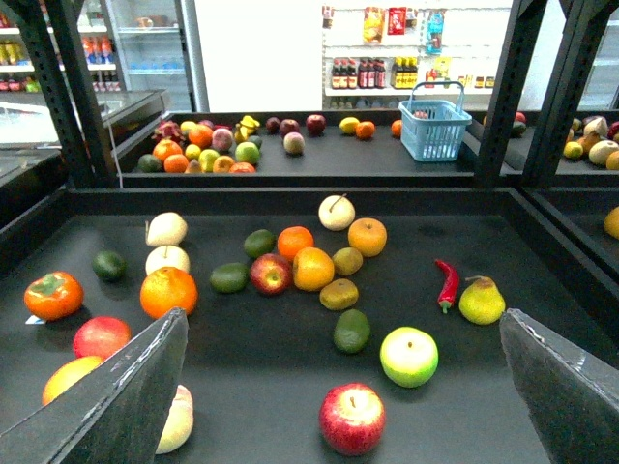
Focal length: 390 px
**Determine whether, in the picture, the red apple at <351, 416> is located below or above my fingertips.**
Below

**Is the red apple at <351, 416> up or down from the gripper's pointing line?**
Down

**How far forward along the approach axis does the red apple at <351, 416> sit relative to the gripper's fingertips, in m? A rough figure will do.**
About 0.21 m

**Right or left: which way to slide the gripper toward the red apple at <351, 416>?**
Right

